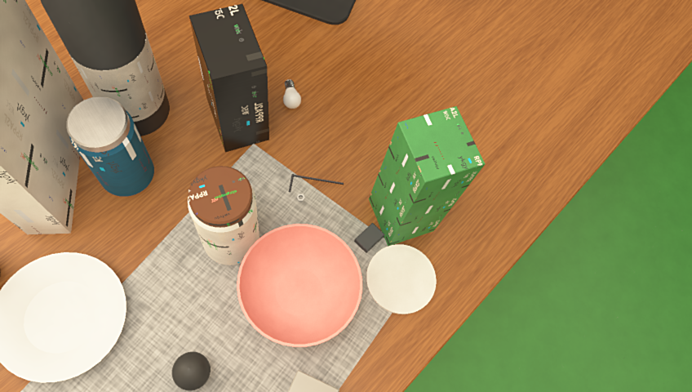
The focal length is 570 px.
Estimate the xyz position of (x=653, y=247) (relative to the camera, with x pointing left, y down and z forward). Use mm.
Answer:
(-900, 152, 1655)

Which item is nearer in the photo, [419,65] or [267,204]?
[267,204]

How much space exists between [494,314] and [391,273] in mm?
889

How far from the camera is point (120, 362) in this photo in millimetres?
662

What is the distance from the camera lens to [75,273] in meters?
0.687

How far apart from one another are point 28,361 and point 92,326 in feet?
0.242

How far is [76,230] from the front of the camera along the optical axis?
2.354 ft

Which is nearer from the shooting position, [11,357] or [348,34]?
[11,357]

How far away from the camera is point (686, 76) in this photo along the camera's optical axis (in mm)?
1919

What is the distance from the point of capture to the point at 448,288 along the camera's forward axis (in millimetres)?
742

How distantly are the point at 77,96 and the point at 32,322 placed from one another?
0.293 m

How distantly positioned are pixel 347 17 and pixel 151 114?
34.0 centimetres

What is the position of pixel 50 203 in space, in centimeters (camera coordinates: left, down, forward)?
(34.0, 0.9, 65.1)

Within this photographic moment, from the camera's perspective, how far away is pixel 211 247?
0.655m

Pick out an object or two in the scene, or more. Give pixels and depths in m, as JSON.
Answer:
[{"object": "jar", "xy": [224, 213], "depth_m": 0.585}, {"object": "box", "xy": [423, 174], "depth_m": 0.563}, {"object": "block", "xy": [369, 238], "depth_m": 0.742}]

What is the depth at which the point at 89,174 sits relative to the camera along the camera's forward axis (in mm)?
748

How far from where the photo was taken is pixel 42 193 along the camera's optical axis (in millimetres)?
631

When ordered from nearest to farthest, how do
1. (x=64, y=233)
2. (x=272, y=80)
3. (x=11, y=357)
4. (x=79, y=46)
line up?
(x=79, y=46)
(x=11, y=357)
(x=64, y=233)
(x=272, y=80)
